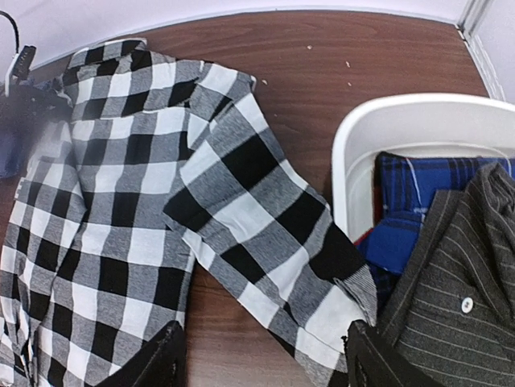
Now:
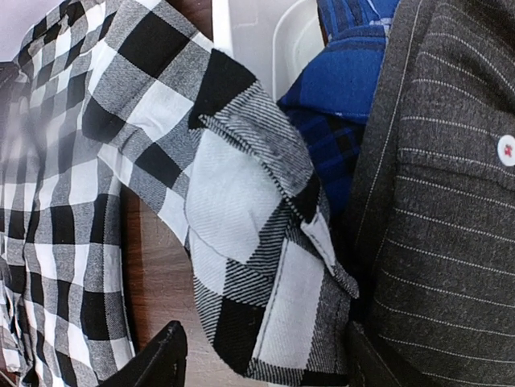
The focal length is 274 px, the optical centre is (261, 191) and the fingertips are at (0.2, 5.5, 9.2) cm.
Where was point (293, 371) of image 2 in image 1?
out of view
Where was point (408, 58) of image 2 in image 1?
[431, 245]
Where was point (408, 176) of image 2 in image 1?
[416, 312]
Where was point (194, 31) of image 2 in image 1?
[282, 157]
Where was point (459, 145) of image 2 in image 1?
[444, 302]
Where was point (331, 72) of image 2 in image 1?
[386, 241]
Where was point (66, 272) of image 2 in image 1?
[109, 317]
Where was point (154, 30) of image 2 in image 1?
[256, 152]
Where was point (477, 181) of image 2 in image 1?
[448, 319]
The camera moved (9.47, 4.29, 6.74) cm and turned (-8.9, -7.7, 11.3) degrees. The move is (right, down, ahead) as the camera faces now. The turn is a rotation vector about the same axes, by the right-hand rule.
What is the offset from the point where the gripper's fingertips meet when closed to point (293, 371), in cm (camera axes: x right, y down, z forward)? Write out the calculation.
Same point in image 1: out of view, so can't triangulate
Estimated depth ≈ 7.7 cm
Right of the camera ≈ 1.1 cm
Down from the camera ≈ 5.9 cm
From the fingertips = (right, down, depth) - fingertips = (1.1, 5.9, 7.7) - (0.2, 5.5, 9.2) = (0.9, 0.4, -1.5) cm
Between the fingers? yes
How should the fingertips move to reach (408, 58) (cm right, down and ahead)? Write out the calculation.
Same point in image 1: (431, 245)
Lens distortion: too large to triangulate
Estimated depth ≈ 9.7 cm
Right of the camera ≈ 6.4 cm
Down from the camera ≈ -5.8 cm
From the fingertips = (right, down, depth) - fingertips = (6.4, -5.8, 9.7) - (0.2, 5.5, 9.2) = (6.2, -11.3, 0.5) cm
Between the fingers? no
